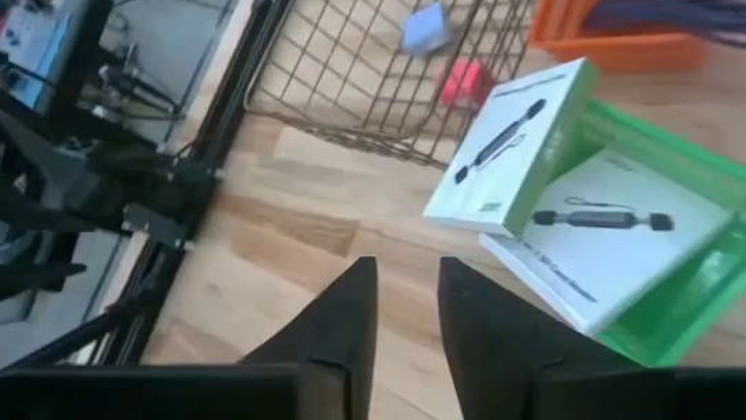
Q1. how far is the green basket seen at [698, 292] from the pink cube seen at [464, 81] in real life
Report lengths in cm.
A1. 23.1 cm.

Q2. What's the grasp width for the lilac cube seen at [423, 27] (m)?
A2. 0.047 m.

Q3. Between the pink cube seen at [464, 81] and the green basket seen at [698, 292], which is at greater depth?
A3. The pink cube.

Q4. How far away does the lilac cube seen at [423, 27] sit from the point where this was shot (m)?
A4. 0.450 m.

